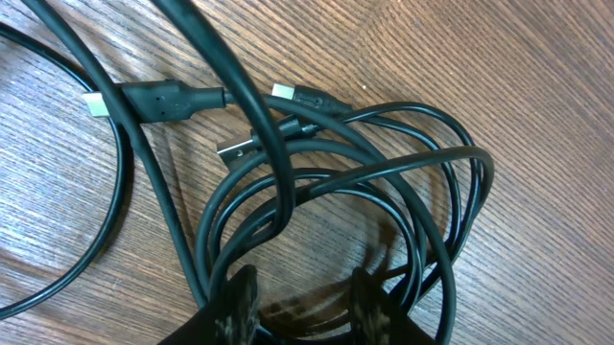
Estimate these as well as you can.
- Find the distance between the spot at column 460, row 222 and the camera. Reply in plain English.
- That's 130 mm.
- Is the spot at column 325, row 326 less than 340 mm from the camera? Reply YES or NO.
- YES
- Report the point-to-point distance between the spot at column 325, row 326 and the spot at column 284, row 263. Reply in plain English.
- 36 mm
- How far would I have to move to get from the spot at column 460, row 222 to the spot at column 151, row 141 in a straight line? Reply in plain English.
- It's about 124 mm.
